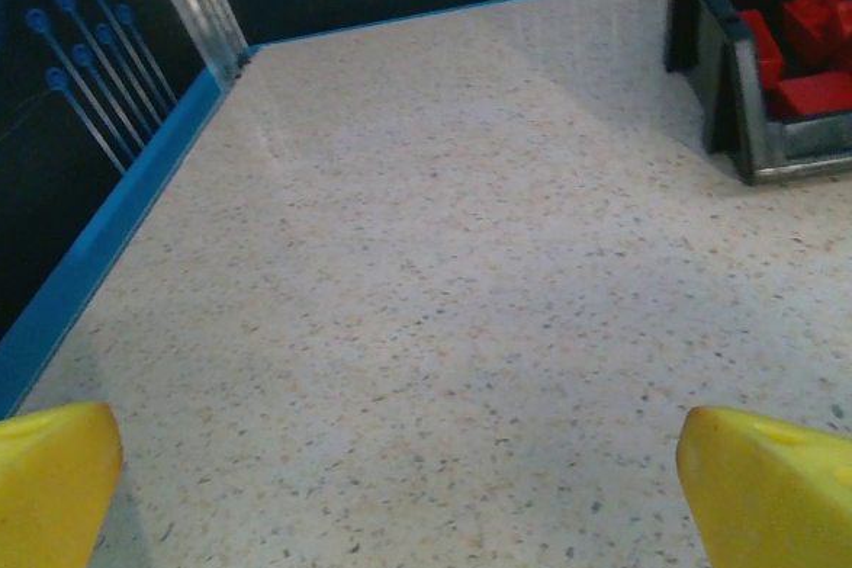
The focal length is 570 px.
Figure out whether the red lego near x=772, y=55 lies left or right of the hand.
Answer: Right
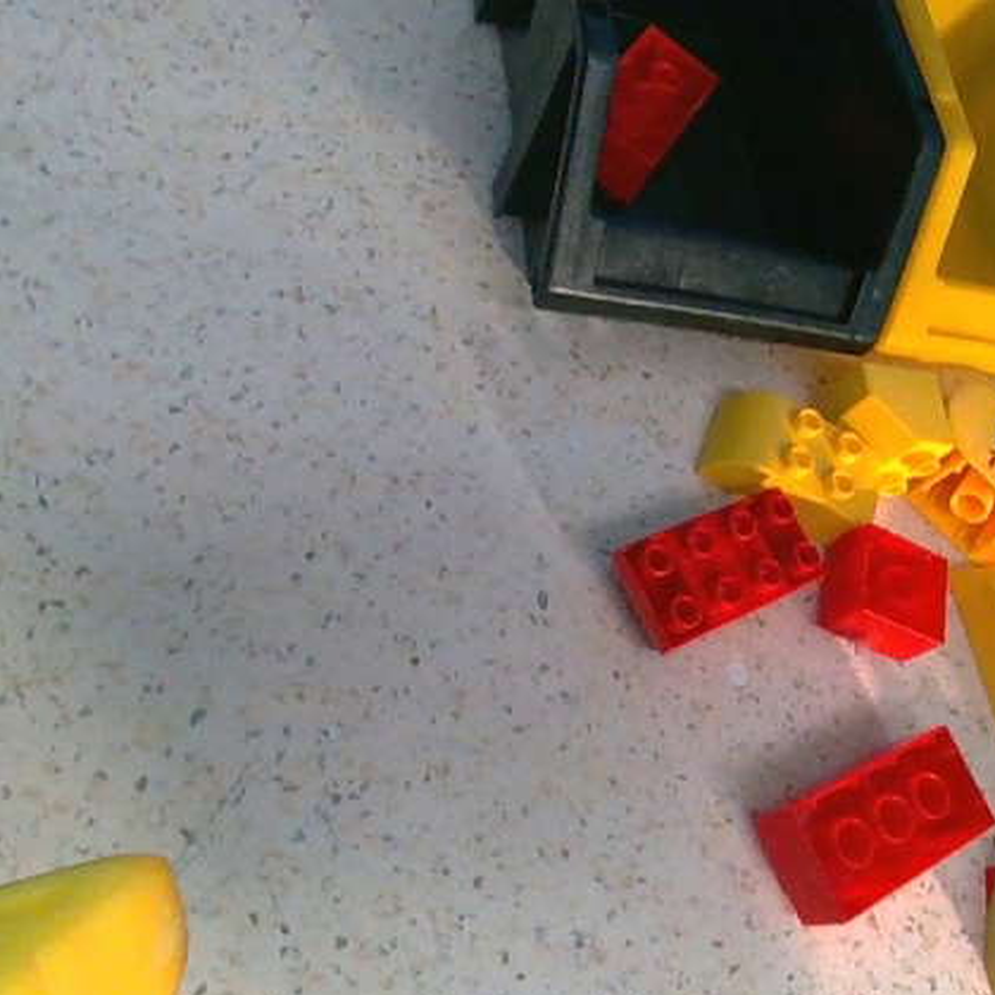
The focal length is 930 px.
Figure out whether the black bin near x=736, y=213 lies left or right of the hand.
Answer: Right
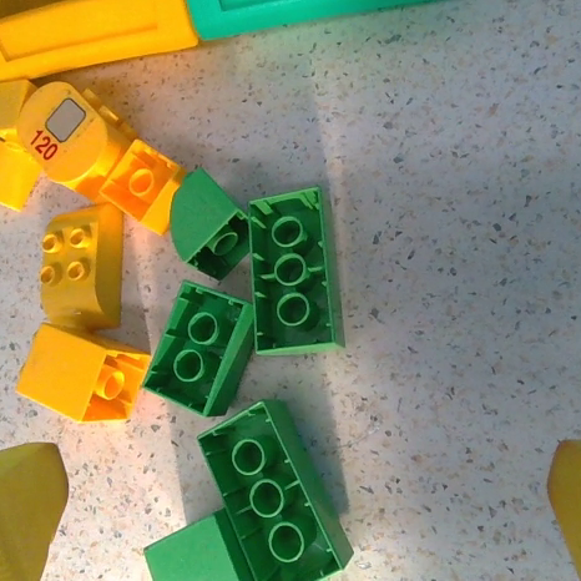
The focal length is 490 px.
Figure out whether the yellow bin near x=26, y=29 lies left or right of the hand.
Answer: Left
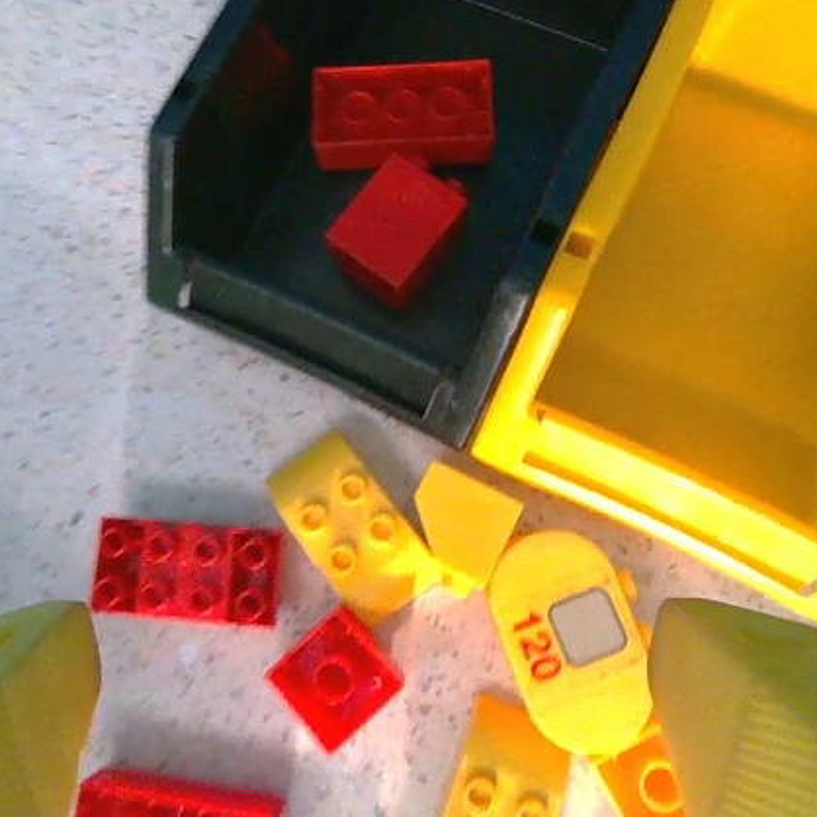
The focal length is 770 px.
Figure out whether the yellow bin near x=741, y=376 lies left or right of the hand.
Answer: Right
